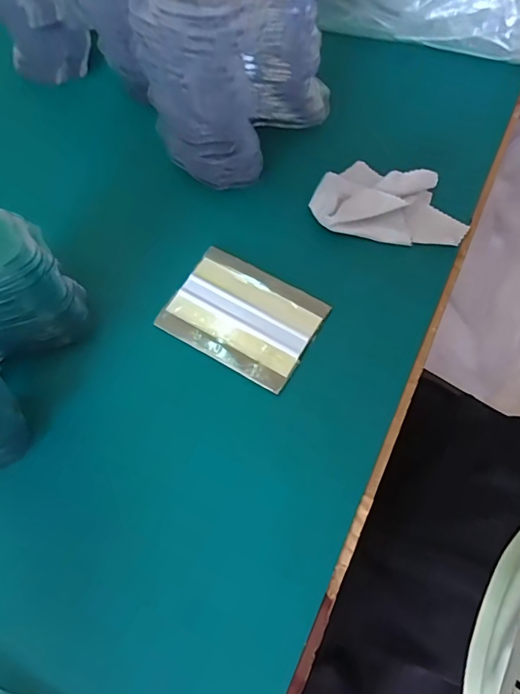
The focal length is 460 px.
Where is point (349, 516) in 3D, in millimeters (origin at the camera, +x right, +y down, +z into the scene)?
(63, 120, 329)

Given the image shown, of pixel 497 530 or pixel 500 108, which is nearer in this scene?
pixel 497 530

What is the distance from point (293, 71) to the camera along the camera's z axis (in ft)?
1.185

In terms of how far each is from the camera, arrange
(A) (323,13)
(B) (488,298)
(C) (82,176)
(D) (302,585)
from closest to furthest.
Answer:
(D) (302,585)
(A) (323,13)
(C) (82,176)
(B) (488,298)

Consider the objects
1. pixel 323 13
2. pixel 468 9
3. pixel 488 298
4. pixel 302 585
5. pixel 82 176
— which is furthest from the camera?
pixel 488 298

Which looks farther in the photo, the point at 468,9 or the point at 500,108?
the point at 500,108

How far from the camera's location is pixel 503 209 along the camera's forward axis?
89.7cm

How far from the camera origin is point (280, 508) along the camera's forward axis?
0.332 meters

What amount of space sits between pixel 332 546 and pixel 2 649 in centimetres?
20.3

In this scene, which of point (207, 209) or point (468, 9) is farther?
point (207, 209)

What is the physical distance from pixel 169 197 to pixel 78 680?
41.1 cm

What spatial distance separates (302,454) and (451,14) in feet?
1.278

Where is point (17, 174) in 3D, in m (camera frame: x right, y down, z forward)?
(-0.251, -0.178, 0.481)

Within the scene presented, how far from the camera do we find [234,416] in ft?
1.188

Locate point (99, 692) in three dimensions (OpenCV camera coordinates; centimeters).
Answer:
(-8.6, 18.5, 24.9)

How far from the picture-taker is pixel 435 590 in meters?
0.332

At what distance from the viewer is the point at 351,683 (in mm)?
363

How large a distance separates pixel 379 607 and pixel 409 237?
0.283 m

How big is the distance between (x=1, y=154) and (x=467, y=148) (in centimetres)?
48.5

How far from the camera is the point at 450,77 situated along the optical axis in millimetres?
443

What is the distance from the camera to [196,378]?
0.366 meters

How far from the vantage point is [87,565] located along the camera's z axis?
0.920 feet

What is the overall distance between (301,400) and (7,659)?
0.792 feet
